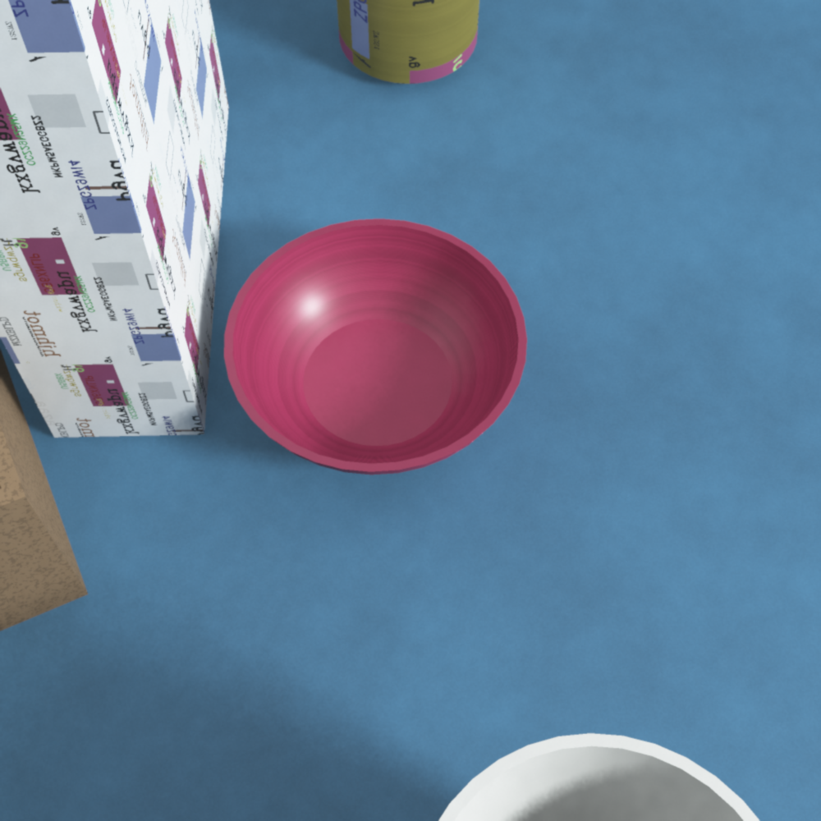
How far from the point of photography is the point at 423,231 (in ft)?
1.42

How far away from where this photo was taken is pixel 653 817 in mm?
303

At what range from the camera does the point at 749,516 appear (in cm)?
41.1

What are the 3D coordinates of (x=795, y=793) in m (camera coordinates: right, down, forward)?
(0.119, 0.119, 0.363)

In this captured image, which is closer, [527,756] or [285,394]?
[527,756]

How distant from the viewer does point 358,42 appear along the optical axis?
49.8 cm

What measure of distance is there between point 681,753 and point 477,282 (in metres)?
0.18

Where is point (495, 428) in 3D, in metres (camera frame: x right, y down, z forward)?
(0.031, 0.006, 0.428)

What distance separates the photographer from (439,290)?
0.44m

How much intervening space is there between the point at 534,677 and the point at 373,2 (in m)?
0.27

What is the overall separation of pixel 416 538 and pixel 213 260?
13.9cm

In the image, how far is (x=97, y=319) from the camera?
36.2cm

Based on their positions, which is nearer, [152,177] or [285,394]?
[152,177]

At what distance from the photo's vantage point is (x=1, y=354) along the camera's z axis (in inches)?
17.27

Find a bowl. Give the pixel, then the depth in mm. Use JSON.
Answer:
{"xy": [375, 346], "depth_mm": 442}

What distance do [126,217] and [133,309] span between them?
0.04 m

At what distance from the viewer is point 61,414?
1.349 ft
